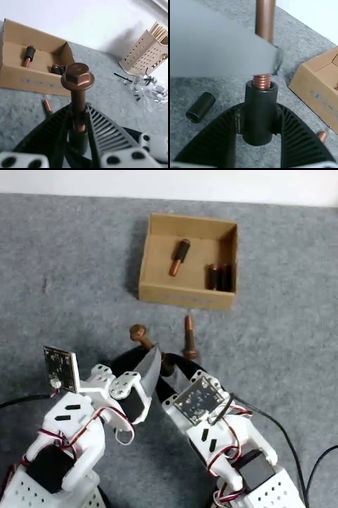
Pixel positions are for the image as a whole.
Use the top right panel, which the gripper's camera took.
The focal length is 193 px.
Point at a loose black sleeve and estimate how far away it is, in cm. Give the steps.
Position in the image: (201, 106)
Opposite edges: (190, 120), (211, 94)
Span in the image = √((211 − 190)² + (120 − 94)²) = 33 px
True span ≈ 3.7 cm
Distance from the camera = focal length × true span ÷ span in the image = 193 × 3.7 ÷ 33 = 21.6 cm
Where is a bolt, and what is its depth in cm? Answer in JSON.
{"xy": [265, 9], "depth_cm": 9.4}
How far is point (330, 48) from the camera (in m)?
0.448
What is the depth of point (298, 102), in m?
0.287
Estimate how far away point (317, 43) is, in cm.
44.3
